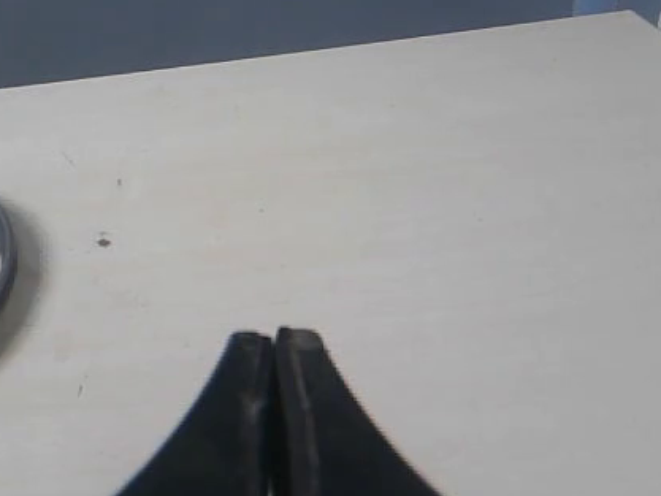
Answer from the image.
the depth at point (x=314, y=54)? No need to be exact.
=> 63 centimeters
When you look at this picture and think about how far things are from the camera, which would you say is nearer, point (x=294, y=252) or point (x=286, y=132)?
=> point (x=294, y=252)
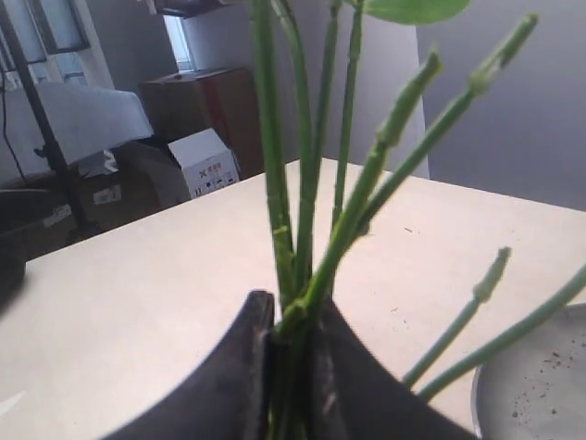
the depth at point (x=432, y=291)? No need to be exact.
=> 48 centimeters
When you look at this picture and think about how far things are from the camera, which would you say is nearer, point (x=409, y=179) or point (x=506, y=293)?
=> point (x=506, y=293)
